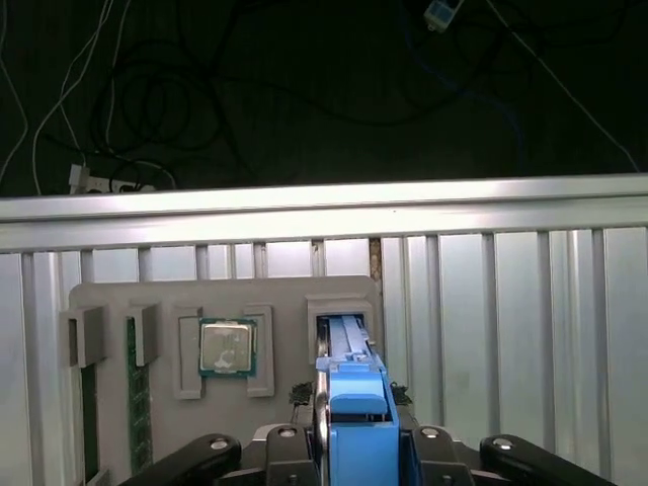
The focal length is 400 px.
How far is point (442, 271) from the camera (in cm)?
27.8
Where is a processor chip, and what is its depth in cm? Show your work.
Position in the image: (228, 348)
Endpoints: (226, 375), (227, 320)
Apparent span = √((227 - 226)² + (375 - 320)²) = 55 px
Physical span ≈ 3.5 cm
Distance = focal length × physical span / apparent span = 400 × 3.5 / 55 = 25.5 cm
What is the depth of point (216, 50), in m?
1.08
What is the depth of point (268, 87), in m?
1.08
